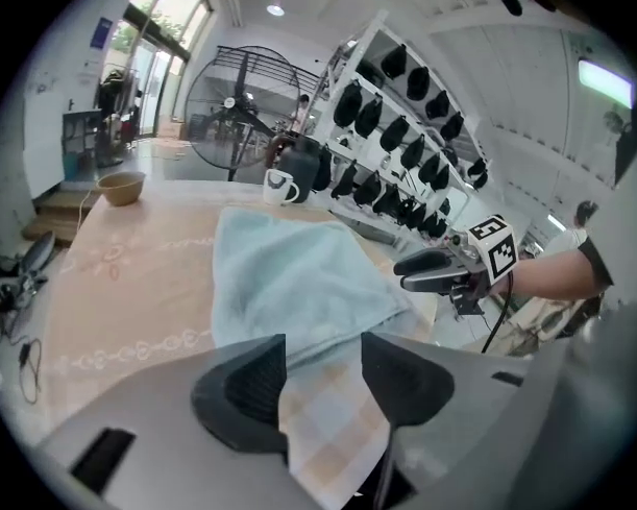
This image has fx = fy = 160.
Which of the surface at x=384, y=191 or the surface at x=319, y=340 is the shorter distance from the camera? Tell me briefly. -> the surface at x=319, y=340
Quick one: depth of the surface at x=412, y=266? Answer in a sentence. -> I'd say 25.9 centimeters.
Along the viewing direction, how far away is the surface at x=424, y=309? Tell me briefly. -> Depth: 33.1 centimeters.
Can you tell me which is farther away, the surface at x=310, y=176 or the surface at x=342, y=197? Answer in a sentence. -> That's the surface at x=342, y=197.
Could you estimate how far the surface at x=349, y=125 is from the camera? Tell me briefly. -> Roughly 74.8 centimeters from the viewpoint.
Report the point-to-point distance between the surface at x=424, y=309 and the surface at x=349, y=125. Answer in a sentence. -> The distance is about 98.0 centimeters.
